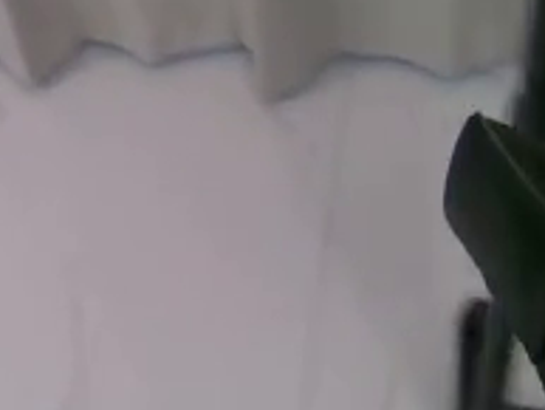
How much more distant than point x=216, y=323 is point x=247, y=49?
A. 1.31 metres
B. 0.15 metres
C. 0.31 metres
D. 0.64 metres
C
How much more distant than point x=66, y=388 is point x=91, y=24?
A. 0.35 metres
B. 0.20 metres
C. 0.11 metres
A
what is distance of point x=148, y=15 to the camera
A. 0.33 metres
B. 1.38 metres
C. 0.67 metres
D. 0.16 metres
B
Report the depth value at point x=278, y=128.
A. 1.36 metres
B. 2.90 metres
A
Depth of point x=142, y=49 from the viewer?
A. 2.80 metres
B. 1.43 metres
B
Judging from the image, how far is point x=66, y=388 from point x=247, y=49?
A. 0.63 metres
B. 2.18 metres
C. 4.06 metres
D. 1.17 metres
A
